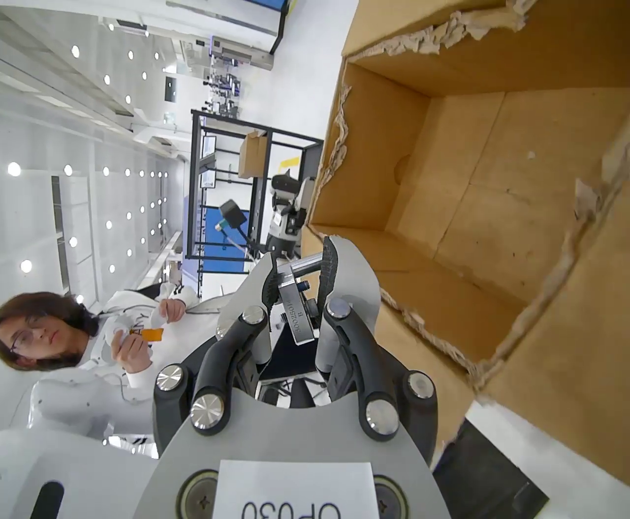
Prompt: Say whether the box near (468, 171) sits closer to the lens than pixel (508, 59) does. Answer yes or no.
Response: No

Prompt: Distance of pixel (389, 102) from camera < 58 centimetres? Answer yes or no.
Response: Yes

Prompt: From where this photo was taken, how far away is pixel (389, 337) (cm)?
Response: 20 centimetres

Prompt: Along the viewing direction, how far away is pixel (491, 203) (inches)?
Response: 10 inches

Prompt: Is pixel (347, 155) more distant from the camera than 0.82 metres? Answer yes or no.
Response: No

